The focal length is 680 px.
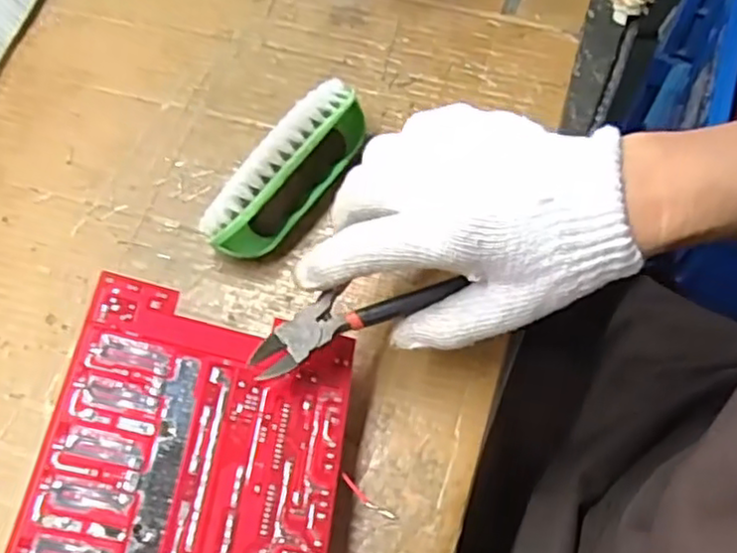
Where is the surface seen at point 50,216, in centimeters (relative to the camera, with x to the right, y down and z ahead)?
(-19.4, -3.5, 42.0)

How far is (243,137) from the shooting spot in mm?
445

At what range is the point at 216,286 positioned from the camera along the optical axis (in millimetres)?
397

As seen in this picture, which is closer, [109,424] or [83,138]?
[109,424]

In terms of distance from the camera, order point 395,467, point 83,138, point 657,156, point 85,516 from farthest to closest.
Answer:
point 83,138 → point 395,467 → point 657,156 → point 85,516

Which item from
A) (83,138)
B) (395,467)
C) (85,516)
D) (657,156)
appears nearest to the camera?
(85,516)

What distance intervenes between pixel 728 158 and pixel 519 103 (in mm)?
173

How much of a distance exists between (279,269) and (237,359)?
0.295ft

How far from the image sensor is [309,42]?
0.477m

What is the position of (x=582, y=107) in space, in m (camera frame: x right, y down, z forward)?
(0.137, -0.106, 0.450)

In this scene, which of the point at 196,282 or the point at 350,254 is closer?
the point at 350,254

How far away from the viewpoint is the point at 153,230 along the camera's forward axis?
16.33 inches

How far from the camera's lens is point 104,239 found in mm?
413

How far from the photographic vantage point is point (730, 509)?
218mm

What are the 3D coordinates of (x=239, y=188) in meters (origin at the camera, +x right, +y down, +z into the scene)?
(-0.069, -0.046, 0.369)

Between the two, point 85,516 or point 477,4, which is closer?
point 85,516

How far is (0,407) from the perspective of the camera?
0.366 m

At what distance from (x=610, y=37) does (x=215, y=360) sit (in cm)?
34.5

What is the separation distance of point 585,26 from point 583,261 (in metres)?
0.257

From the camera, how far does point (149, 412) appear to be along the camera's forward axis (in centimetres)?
30.1

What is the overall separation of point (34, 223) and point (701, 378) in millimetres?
452

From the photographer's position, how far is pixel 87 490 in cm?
27.6

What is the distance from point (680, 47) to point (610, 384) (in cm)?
76.0
